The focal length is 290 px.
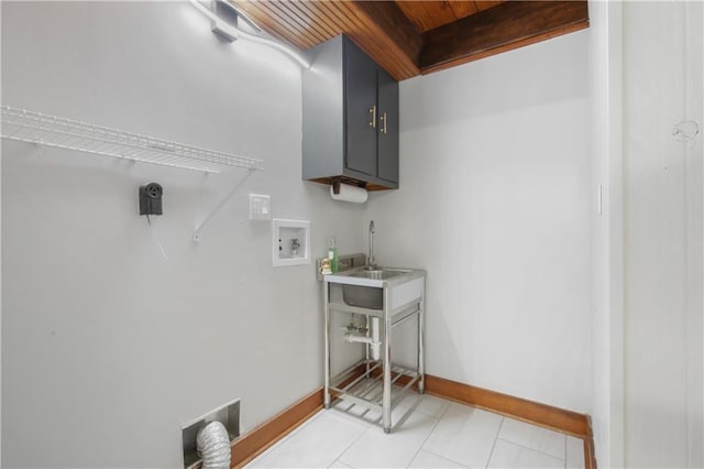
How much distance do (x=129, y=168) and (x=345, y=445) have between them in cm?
164

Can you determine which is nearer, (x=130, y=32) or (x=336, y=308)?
(x=130, y=32)

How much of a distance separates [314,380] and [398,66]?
216 centimetres

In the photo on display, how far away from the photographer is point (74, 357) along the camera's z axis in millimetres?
947

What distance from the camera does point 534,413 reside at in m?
1.74

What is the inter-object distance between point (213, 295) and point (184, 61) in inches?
39.7

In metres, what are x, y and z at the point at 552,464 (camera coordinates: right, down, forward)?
(0.98, 1.12, 1.42)

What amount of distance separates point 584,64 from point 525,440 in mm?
2085

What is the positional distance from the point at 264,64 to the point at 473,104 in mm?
1319

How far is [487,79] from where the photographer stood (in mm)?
1876

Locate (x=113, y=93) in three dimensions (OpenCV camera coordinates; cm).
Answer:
(-84, -50, 103)

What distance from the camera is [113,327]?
40.5 inches

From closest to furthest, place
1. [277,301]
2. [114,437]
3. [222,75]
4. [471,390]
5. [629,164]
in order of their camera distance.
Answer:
1. [629,164]
2. [114,437]
3. [222,75]
4. [277,301]
5. [471,390]

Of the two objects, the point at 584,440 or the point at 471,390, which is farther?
the point at 471,390

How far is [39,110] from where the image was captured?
0.88 m

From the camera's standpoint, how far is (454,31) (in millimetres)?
1927

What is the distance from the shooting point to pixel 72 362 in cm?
94

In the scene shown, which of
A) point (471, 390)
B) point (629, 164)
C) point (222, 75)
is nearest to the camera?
point (629, 164)

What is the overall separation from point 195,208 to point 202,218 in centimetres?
5

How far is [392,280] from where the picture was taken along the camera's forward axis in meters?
1.69

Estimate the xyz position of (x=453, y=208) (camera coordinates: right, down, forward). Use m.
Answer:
(0.70, -0.18, 2.01)

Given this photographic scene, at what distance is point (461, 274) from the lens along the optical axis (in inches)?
78.2

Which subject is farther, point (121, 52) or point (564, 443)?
point (564, 443)
